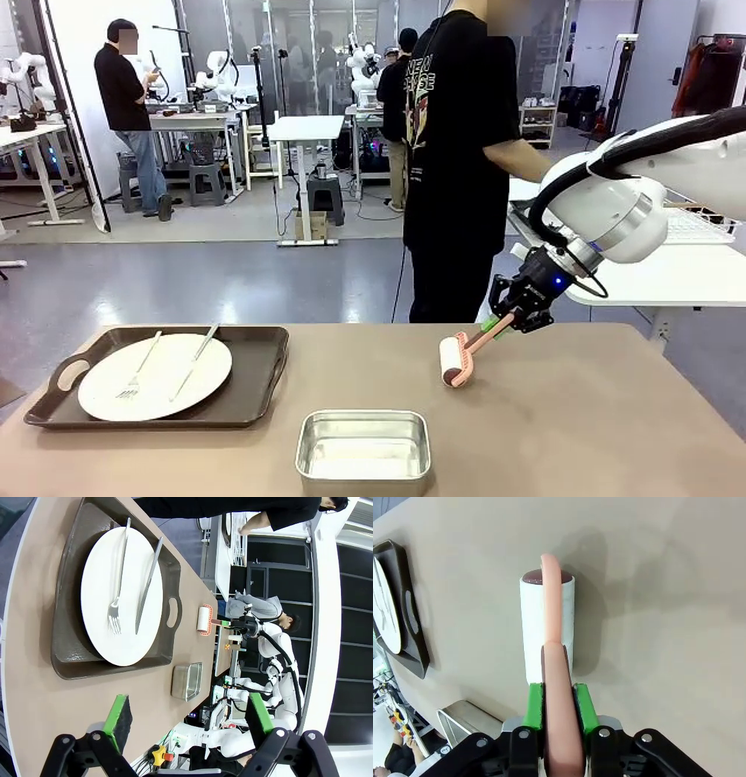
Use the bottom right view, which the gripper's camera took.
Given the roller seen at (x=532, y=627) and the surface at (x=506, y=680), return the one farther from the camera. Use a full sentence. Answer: Of the roller seen at (x=532, y=627) and the surface at (x=506, y=680), the camera is farther from the surface at (x=506, y=680).
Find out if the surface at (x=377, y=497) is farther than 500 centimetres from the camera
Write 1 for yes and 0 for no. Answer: 0
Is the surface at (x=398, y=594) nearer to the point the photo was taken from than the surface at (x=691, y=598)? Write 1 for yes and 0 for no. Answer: 0
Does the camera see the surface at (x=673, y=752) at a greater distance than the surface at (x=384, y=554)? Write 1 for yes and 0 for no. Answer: 0
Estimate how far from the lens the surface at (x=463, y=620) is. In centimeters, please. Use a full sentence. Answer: Measured from the camera, the surface at (x=463, y=620) is 37 centimetres away.
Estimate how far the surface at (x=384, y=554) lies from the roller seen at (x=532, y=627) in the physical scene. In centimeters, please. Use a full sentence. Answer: Going straight from the roller seen at (x=532, y=627) to the surface at (x=384, y=554) covers 50 centimetres.
